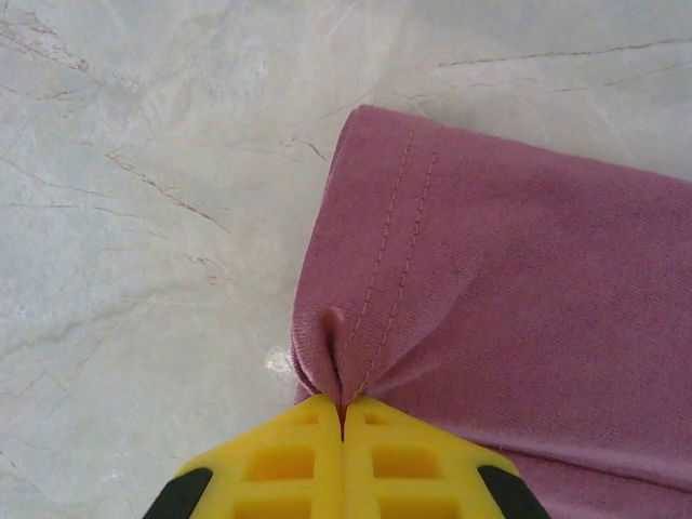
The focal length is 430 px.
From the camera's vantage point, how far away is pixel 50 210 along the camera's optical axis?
0.14m

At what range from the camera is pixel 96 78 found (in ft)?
0.42

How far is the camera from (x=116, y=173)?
5.33 inches

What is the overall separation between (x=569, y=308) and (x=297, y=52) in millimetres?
95

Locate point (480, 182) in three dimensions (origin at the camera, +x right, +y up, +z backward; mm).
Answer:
(31, 17, -92)

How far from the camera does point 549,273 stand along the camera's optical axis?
0.09 m

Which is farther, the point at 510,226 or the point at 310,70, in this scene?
the point at 310,70

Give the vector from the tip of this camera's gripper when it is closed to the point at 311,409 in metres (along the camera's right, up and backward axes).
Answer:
(-0.006, 0.006, 0.010)

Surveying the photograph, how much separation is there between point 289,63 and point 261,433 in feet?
0.32

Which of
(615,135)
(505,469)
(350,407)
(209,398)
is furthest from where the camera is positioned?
(209,398)

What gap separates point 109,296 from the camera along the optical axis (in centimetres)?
14.7

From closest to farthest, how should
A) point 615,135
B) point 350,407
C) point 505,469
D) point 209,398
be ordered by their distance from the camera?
point 505,469 < point 350,407 < point 615,135 < point 209,398

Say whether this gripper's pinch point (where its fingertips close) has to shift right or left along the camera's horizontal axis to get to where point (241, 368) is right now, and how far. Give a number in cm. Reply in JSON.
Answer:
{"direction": "left", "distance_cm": 3.4}

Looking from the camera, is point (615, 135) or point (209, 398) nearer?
point (615, 135)

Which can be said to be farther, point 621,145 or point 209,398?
point 209,398

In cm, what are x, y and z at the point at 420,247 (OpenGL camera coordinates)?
(1.7, 0.3, -9.2)

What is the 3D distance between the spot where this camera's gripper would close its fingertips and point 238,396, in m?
0.07

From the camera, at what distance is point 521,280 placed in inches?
3.66

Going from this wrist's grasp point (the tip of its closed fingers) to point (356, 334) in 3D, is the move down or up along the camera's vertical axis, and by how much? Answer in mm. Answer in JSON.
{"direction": "up", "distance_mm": 20}

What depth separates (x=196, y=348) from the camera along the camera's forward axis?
146 mm

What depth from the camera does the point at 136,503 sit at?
6.67 inches

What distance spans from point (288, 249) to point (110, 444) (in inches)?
4.35

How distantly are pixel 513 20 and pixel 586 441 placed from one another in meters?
0.10

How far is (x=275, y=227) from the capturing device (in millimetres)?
130

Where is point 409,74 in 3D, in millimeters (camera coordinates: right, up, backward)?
(19, 50, -113)

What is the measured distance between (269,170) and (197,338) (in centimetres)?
6.3

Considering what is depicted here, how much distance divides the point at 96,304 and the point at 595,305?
153 millimetres
